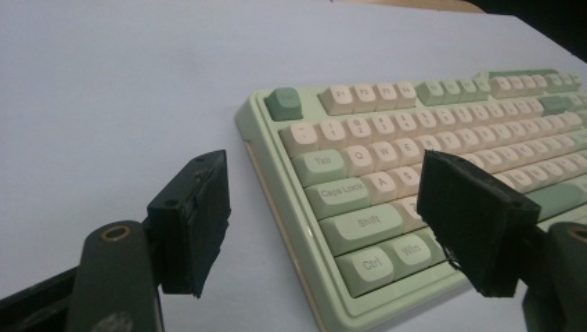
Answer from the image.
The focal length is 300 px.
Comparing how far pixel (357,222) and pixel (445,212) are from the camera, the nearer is pixel (445,212).
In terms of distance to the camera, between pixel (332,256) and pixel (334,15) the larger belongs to pixel (334,15).
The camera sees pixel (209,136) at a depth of 19.8 cm.
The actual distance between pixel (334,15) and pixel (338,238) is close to 31.5 cm.
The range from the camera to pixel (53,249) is 13.3 cm.
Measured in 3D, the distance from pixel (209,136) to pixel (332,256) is 11.3 cm.
